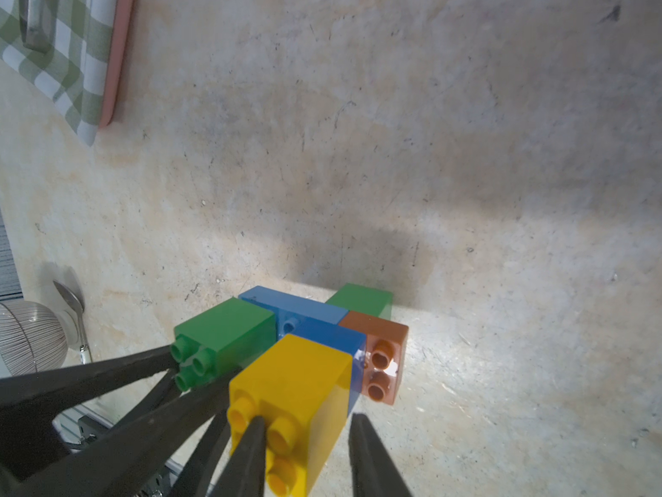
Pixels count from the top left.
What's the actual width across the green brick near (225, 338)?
3 cm
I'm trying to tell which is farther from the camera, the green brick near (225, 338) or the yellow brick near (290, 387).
the green brick
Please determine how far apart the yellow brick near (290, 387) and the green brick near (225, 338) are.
4 cm
